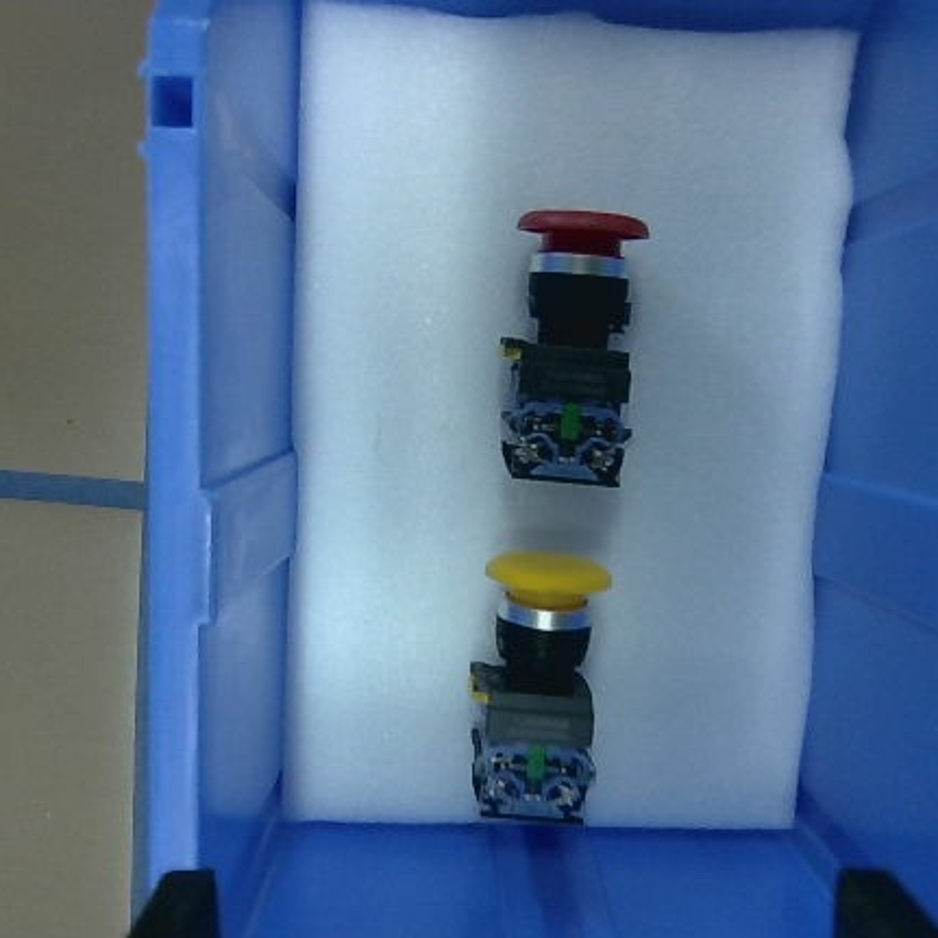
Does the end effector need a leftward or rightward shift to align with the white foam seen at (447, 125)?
I'd say left.
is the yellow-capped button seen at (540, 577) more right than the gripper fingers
Yes
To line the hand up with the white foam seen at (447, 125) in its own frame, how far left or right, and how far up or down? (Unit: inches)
Aligning the claw with the white foam seen at (447, 125) in the end effector's frame takes 0.7 in left and 6.4 in up.
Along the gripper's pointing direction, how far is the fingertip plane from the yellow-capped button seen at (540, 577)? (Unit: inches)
Something like 5.4 in.
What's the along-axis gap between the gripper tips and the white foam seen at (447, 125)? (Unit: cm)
16.8 cm in the pointing direction.
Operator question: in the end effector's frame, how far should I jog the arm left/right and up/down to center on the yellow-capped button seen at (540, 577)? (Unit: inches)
The gripper should go 0.4 in right and 1.1 in up.
